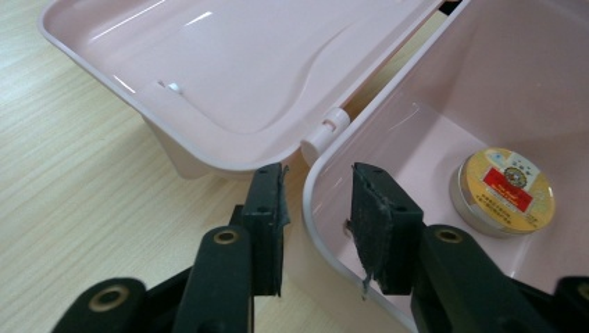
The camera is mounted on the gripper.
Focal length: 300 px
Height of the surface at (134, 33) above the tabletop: 8.4 centimeters
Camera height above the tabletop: 22.1 centimeters
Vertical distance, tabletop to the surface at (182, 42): 8.7 centimeters
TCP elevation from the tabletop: 11.7 centimeters
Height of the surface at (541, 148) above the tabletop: 3.4 centimeters
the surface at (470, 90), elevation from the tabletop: 4.0 centimeters
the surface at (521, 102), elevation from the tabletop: 5.6 centimeters
